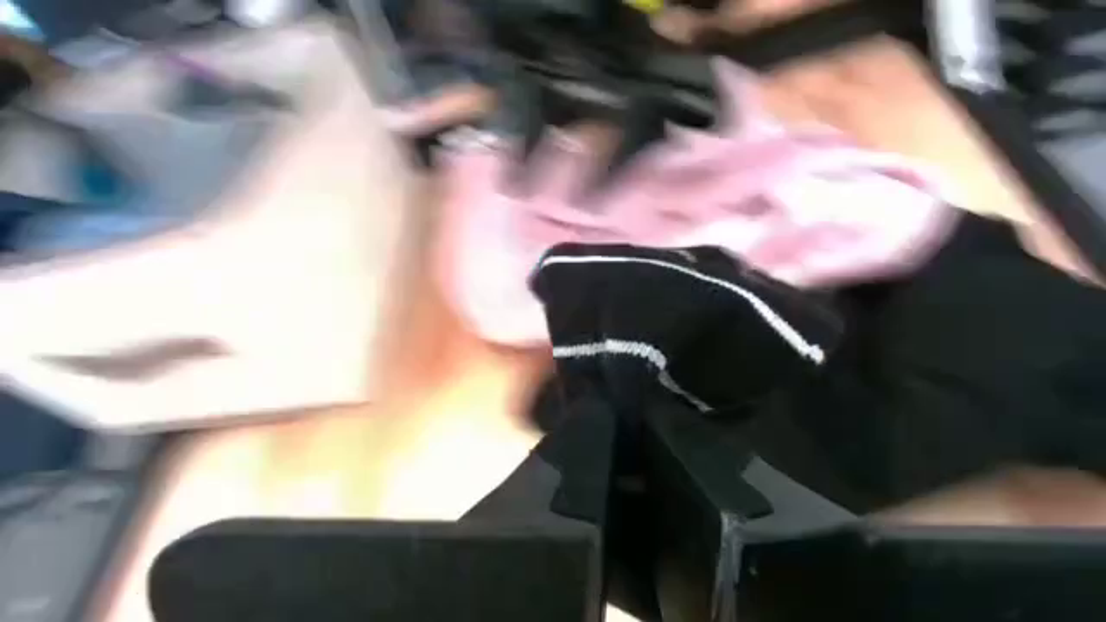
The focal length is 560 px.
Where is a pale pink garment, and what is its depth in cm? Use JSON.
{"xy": [826, 209], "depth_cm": 29.7}
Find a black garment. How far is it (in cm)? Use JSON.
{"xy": [958, 391], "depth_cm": 24.6}
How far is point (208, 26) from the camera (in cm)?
54.0
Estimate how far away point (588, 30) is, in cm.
34.0
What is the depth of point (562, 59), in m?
0.350
